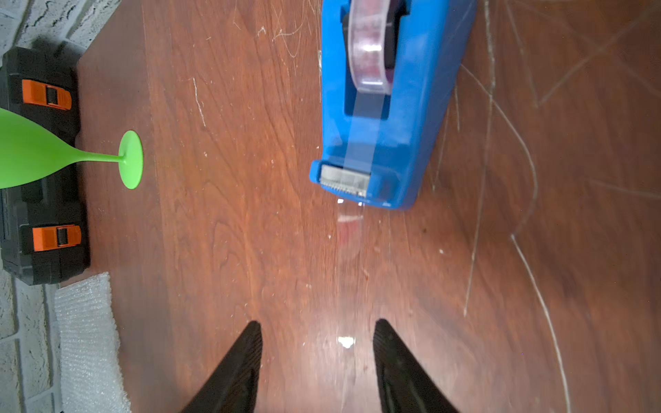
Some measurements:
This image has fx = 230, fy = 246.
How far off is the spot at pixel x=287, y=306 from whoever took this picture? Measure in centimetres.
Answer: 18 centimetres
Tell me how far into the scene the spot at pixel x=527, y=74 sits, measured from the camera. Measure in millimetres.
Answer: 101 millimetres
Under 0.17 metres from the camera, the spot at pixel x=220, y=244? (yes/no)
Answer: no
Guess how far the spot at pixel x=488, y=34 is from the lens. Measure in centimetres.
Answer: 11 centimetres
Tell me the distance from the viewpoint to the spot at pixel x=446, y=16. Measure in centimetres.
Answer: 8 centimetres
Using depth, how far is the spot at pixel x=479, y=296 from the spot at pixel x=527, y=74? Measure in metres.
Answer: 0.10 metres
